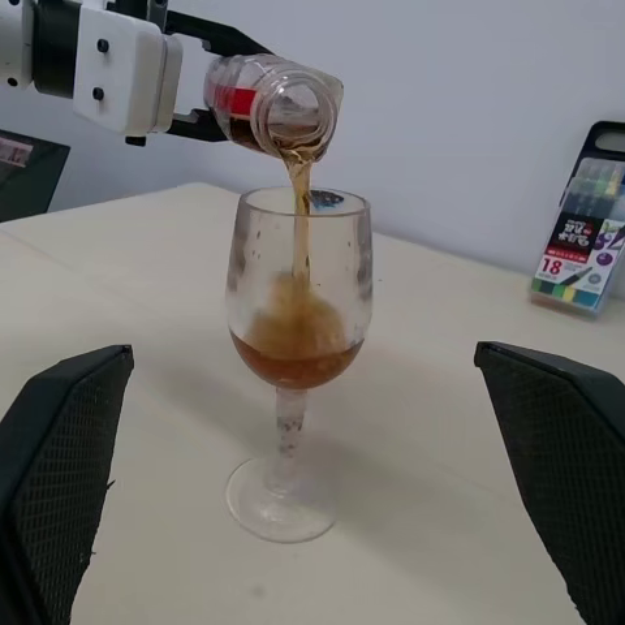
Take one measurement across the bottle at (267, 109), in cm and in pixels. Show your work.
True size ≈ 4.0 cm
Endpoints: (255, 148), (284, 61)
Apparent size = √((284 - 255)² + (148 - 61)²) = 92 px
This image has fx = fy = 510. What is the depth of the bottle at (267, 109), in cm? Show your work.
Distance from the camera = focal length × true size / apparent size = 510 × 4.0 / 92 = 22.2 cm
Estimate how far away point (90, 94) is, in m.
0.221
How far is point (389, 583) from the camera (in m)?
0.246
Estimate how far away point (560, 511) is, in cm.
7.5
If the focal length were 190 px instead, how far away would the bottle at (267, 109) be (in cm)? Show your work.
Distance from the camera = focal length × true size / apparent size = 190 × 4.0 / 92 = 8.3 cm
